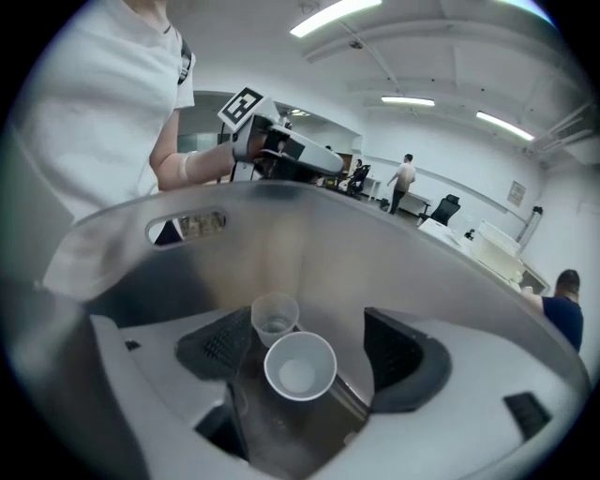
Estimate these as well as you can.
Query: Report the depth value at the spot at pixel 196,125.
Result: I'd say 8.7 feet.
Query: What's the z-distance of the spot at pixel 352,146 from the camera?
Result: 14.5 feet or so.
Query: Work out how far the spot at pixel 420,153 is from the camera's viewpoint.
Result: Depth: 9.9 feet.
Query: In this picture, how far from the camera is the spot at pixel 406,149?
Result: 10.8 feet, roughly.
